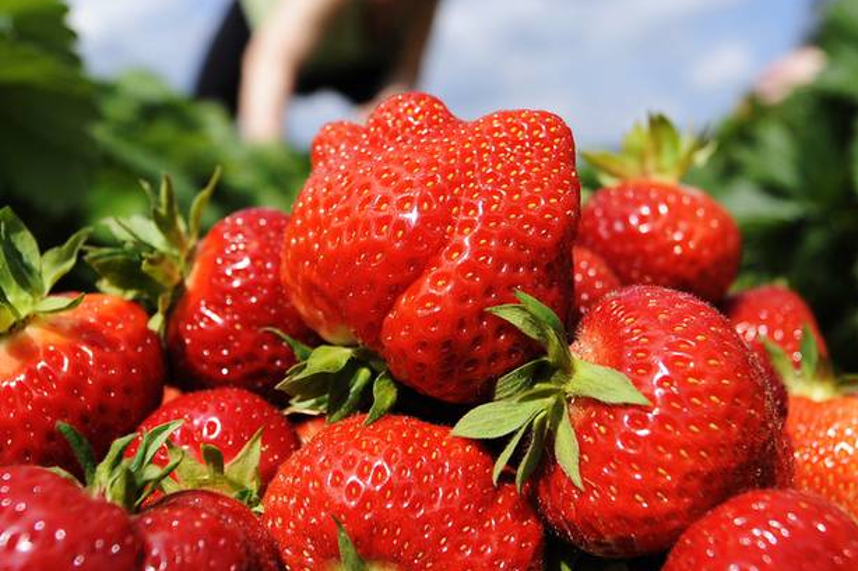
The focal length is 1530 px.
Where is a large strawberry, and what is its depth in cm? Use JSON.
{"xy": [632, 440], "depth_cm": 22.5}
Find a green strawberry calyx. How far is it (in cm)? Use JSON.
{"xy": [542, 395], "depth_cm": 23.1}
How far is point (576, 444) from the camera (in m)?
0.228
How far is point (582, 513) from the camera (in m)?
0.227
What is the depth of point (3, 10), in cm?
34.2
